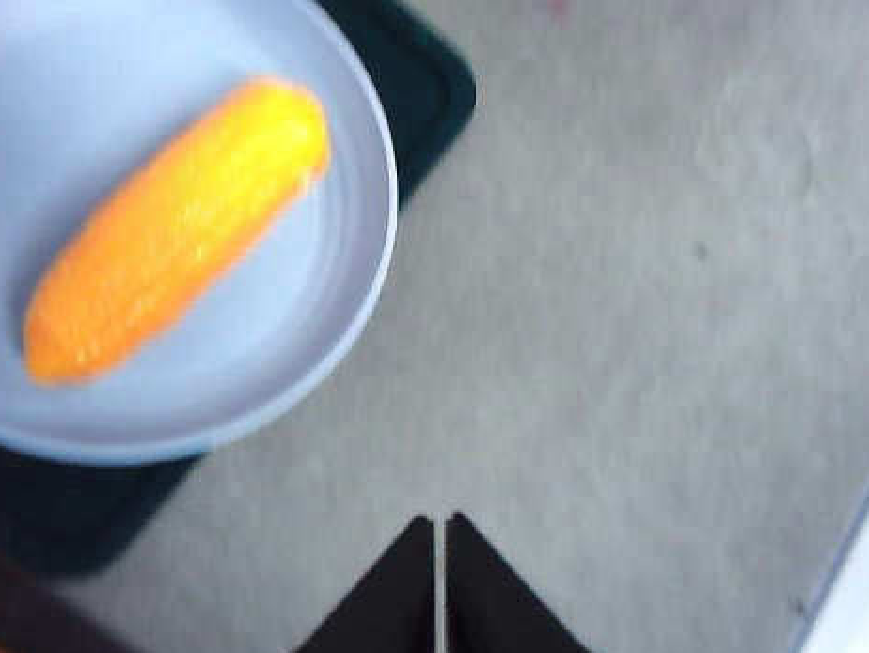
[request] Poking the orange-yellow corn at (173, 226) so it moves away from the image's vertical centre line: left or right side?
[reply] Right.
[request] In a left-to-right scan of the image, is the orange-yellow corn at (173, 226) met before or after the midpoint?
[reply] Before.
